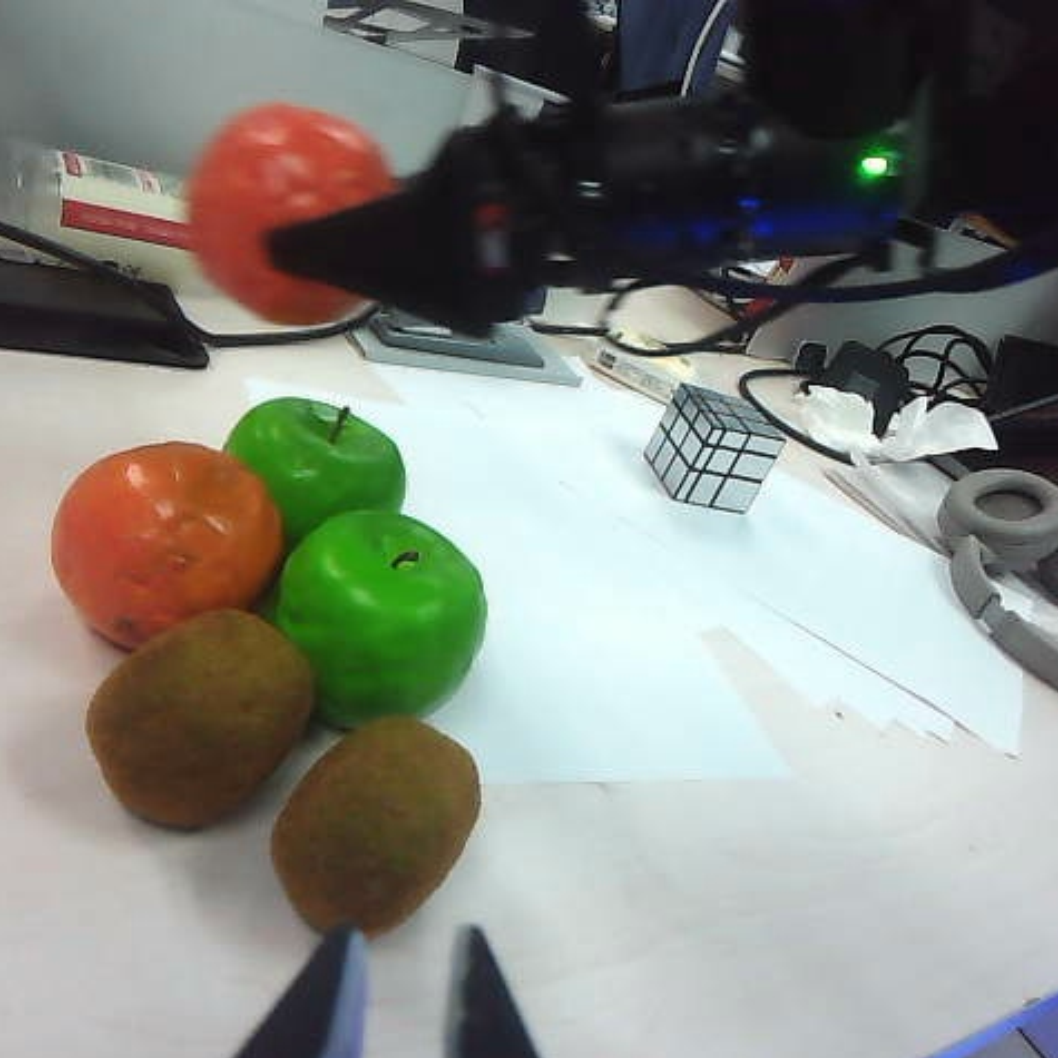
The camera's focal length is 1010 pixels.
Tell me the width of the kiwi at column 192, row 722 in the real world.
Around 2.7 inches, I'd say.
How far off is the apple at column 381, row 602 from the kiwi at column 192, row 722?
Estimated: 2.9 inches.
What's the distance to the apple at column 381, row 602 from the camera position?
Its depth is about 13.5 inches.
